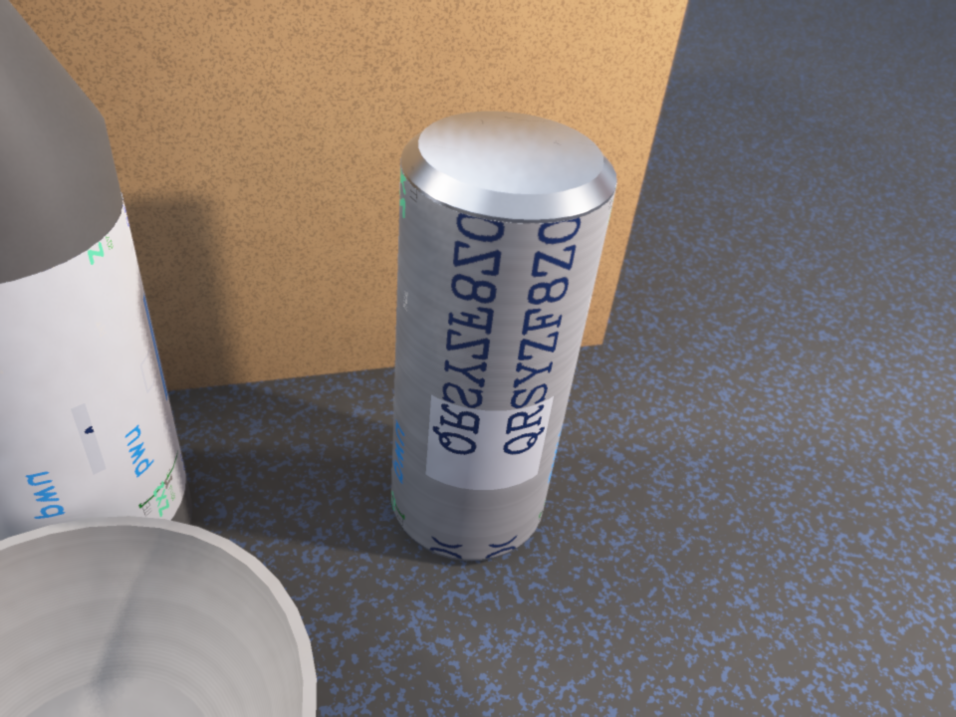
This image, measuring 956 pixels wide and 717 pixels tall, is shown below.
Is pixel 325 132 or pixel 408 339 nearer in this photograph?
pixel 408 339

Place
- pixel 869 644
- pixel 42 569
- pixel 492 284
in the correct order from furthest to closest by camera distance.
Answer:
pixel 869 644 > pixel 42 569 > pixel 492 284

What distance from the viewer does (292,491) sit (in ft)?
0.89

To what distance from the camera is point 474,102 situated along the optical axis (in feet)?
0.85

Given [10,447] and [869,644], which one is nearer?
[10,447]

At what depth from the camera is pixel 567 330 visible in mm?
198

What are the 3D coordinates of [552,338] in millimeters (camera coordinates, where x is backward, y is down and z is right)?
(-196, -5, 19)

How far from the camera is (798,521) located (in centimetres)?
28.1

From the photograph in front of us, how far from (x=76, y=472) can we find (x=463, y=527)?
0.358 feet

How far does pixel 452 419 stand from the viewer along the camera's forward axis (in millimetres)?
211

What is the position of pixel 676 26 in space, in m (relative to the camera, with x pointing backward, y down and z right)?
(-0.261, -0.112, 0.067)

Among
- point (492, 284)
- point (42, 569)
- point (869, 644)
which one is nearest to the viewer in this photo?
point (492, 284)

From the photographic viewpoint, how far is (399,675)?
22.3cm

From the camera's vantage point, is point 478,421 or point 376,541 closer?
point 478,421

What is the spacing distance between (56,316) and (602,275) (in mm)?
212

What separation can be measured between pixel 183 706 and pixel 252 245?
5.81 inches

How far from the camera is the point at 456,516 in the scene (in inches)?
9.28

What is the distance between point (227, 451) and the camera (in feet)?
0.92

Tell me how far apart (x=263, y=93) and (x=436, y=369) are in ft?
0.35

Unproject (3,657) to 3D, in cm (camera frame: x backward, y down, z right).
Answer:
(-20.1, 7.8, -12.3)

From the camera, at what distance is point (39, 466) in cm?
19.2

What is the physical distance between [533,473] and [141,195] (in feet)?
0.50

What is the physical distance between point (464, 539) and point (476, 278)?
0.10 m
